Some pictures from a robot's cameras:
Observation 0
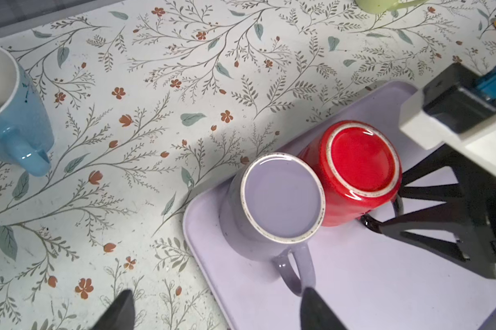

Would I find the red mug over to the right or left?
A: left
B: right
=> B
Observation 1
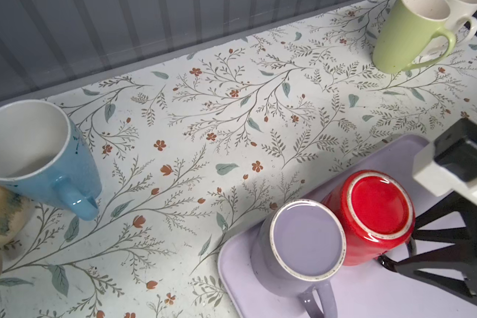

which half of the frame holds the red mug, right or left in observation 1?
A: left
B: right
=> B
